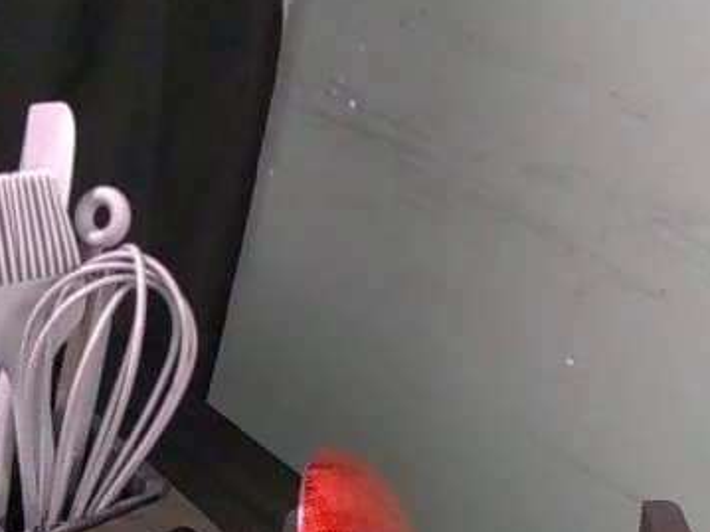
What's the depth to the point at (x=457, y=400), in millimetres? Roughly 812 millimetres.
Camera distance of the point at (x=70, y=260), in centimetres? Maybe 24.1 centimetres.
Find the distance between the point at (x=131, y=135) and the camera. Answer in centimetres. Close to 87.8 centimetres.
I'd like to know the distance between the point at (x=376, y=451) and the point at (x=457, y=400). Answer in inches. Roughly 5.4 inches in a straight line.
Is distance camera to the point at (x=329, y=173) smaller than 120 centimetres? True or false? true
